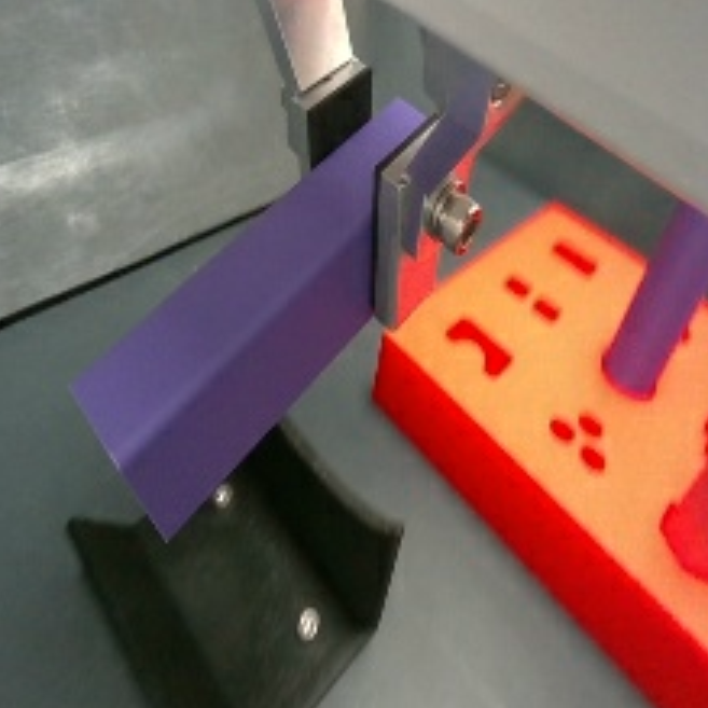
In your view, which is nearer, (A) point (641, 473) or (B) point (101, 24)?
(A) point (641, 473)

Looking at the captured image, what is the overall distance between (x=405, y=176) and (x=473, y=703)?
0.212 metres

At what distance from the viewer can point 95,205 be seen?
389mm

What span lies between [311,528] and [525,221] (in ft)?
1.245

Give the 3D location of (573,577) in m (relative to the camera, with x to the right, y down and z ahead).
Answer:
(0.120, 0.092, 0.276)

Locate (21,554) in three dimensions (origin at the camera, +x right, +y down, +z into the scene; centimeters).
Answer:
(-17.8, 8.1, 26.3)

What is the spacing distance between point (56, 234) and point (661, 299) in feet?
1.346

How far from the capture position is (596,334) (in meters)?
0.356

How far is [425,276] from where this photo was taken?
6.38 inches

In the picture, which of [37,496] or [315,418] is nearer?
[37,496]

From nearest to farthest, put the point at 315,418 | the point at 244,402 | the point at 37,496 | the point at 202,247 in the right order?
the point at 244,402
the point at 37,496
the point at 315,418
the point at 202,247

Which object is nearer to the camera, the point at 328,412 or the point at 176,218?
the point at 328,412

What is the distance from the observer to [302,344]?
0.142 metres

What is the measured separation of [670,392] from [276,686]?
281 millimetres

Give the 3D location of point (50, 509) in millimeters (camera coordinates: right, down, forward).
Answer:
(-173, 66, 280)

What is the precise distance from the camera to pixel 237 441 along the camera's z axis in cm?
13.8

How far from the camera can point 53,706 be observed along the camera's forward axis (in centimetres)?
22.6

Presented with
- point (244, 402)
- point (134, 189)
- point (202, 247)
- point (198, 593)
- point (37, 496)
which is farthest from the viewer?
point (202, 247)

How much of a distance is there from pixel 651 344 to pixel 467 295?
117 millimetres

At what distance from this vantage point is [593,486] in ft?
0.910

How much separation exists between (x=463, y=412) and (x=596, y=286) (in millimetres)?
168

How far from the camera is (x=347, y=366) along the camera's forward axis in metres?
0.377

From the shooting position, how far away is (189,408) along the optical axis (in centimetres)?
11.6
